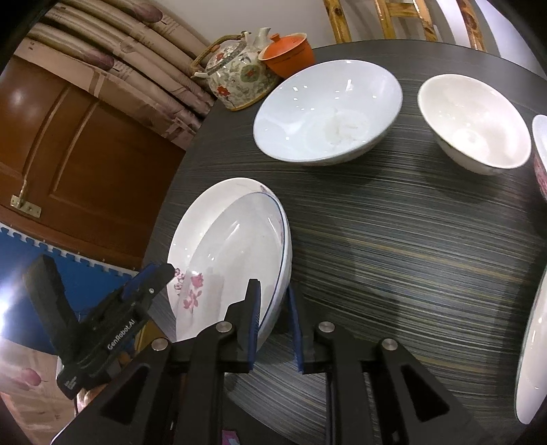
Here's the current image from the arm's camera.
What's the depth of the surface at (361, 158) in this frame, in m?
Around 0.191 m.
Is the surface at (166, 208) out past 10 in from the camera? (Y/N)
Y.
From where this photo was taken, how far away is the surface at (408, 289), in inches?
Around 5.4 in.
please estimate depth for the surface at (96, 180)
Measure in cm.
Around 61.2 cm.
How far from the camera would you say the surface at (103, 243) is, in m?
Around 0.697 m.
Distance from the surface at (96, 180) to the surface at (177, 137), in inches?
Around 15.4 in.
